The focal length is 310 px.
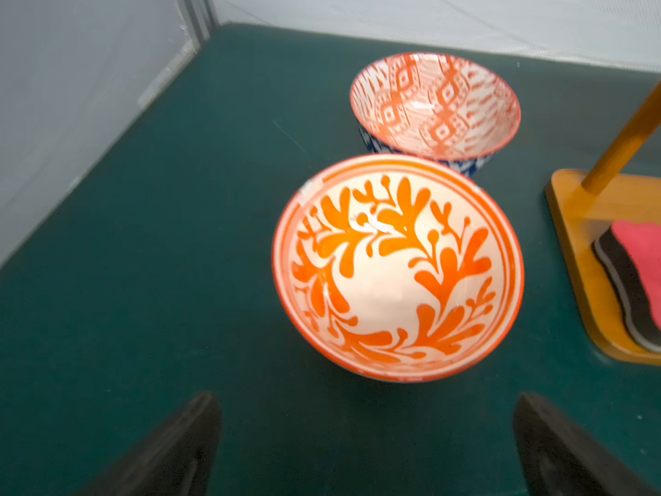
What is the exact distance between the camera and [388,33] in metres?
0.351

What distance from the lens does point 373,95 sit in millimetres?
231

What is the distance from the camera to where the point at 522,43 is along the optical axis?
12.96 inches

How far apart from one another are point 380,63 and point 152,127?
0.681 feet

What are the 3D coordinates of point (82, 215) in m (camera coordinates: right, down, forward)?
(-0.173, -0.022, 0.242)

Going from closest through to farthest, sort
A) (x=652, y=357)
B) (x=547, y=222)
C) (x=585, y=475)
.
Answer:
(x=585, y=475) → (x=652, y=357) → (x=547, y=222)

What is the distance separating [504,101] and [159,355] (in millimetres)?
265

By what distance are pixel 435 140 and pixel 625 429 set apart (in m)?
0.209

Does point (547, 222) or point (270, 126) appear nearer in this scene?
point (547, 222)

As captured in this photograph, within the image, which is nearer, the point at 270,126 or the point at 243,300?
the point at 243,300

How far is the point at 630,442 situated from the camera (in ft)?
0.448

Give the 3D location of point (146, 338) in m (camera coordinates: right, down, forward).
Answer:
(-0.101, 0.047, 0.188)

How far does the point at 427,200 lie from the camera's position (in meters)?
0.175

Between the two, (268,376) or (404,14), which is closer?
(268,376)

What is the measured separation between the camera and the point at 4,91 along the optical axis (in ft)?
0.826

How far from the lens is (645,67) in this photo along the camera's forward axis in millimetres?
315

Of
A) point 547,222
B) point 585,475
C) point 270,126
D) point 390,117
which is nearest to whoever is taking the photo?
point 585,475

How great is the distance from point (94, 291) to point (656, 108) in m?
0.356

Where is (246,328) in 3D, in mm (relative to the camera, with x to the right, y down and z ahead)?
(-46, 43, 186)

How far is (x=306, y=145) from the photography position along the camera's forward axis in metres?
0.268

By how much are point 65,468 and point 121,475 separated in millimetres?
122

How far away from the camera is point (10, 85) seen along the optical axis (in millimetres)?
254

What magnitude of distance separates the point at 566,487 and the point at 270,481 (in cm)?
12.0
